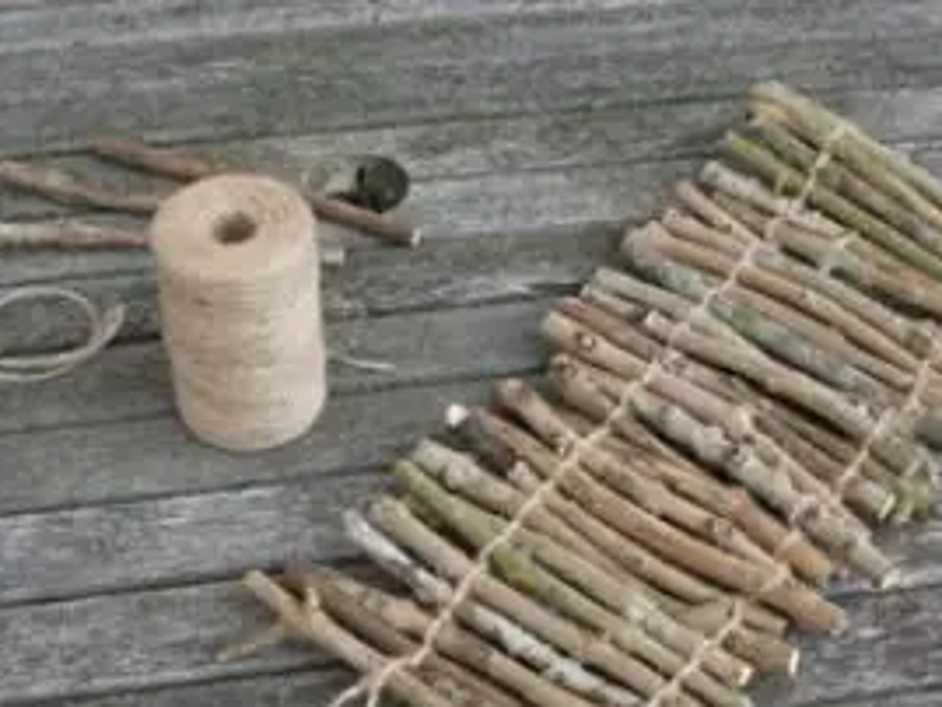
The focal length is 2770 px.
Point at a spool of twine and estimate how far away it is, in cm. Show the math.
Position in the image: (243, 309)
Opposite edges: (225, 176), (257, 446)
Apparent span = sqrt((257 - 225)^2 + (446 - 176)^2) = 272 px
Physical span: about 12.0 cm
Distance from the camera = focal length * physical span / apparent span = 2770 * 12.0 / 272 = 122.2 cm
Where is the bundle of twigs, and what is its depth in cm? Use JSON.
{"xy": [684, 463], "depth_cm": 128.1}
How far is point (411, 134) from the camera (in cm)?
147.4
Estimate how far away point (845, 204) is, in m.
1.405
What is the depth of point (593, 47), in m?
1.537
